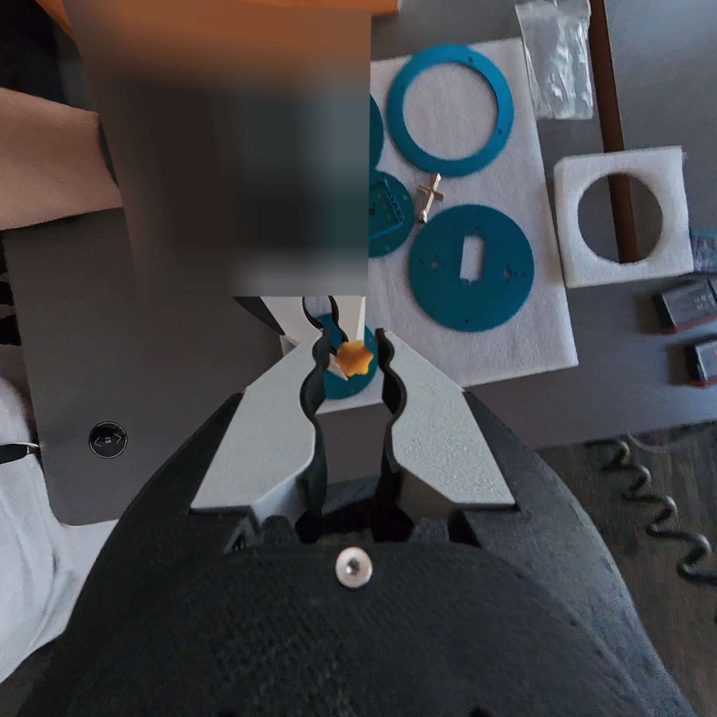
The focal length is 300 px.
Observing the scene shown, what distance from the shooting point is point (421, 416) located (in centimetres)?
8.6

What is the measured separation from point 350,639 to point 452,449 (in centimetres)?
4.5

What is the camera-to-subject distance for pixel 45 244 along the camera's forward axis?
0.918ft

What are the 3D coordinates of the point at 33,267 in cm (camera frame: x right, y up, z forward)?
(-30.3, 8.5, 28.0)

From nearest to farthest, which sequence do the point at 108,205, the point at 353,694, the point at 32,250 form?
the point at 353,694
the point at 108,205
the point at 32,250

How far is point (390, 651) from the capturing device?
0.136 feet

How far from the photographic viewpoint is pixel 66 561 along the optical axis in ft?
0.942

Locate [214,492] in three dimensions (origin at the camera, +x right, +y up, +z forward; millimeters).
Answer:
(-32, -29, 66)

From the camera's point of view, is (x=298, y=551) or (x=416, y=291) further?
(x=416, y=291)

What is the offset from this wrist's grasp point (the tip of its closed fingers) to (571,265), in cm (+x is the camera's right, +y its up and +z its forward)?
(20.2, 7.4, 12.9)

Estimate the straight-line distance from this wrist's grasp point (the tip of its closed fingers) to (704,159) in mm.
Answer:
411

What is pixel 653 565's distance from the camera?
3.325 ft

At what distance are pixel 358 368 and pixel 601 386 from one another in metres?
0.288

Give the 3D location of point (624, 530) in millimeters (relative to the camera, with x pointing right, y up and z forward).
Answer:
(896, -578, 1012)

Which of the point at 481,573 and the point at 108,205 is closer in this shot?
the point at 481,573

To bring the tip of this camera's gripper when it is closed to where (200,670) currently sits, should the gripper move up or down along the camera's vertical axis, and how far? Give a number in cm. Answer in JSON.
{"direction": "down", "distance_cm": 5.5}

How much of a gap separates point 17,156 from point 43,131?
0.088 ft

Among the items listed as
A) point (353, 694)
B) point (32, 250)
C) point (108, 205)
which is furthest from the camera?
point (32, 250)

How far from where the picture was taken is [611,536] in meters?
1.011

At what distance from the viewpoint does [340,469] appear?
0.952ft

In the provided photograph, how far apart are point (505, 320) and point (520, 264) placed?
0.181 ft

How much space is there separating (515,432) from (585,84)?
32.8 cm

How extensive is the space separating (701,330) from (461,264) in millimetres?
249

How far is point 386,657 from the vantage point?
4.1cm

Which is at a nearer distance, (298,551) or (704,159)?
(298,551)

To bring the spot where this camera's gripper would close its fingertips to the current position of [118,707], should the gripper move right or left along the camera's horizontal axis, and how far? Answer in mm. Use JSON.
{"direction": "left", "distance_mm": 28}

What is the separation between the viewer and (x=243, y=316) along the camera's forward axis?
286mm
